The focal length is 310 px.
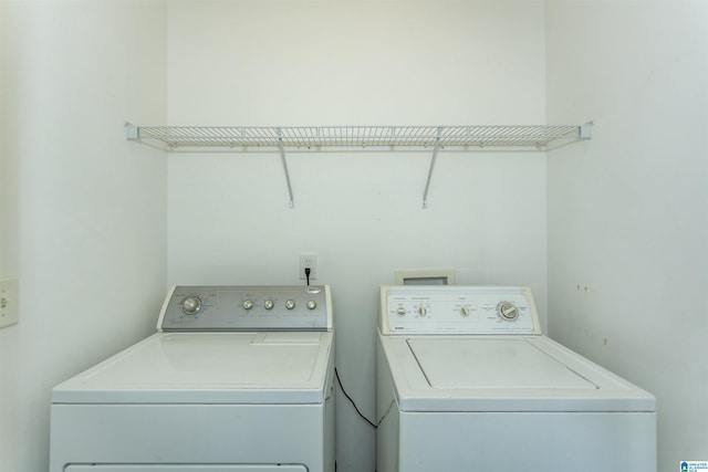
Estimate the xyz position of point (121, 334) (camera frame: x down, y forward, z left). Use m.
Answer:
(0.39, 1.21, 0.92)

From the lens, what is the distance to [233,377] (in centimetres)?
85

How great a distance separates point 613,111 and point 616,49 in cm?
22

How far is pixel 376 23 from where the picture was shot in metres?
1.56

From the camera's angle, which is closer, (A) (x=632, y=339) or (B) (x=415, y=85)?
(A) (x=632, y=339)

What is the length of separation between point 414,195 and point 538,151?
0.67 m

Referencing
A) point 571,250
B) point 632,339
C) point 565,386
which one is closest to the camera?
point 565,386

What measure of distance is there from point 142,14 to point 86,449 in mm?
1632

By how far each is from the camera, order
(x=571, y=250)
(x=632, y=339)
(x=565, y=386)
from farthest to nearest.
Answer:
(x=571, y=250)
(x=632, y=339)
(x=565, y=386)

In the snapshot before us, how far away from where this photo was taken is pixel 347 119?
5.10 ft

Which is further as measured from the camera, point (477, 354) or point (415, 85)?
point (415, 85)

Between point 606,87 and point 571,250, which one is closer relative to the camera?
point 606,87

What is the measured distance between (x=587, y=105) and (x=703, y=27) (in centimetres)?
44

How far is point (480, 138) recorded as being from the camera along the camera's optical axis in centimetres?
154

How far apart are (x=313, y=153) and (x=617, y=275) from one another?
1.36 meters

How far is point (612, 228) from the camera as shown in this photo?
3.74ft

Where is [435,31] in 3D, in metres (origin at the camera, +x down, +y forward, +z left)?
(-1.04, 1.57, -0.41)

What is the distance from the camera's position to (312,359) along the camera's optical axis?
998mm

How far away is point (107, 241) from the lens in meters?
1.16

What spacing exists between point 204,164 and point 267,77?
54 cm

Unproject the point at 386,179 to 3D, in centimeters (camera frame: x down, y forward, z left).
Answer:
(-29, 157, -17)

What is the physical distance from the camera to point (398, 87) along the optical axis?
1567 mm

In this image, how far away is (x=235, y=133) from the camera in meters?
1.53
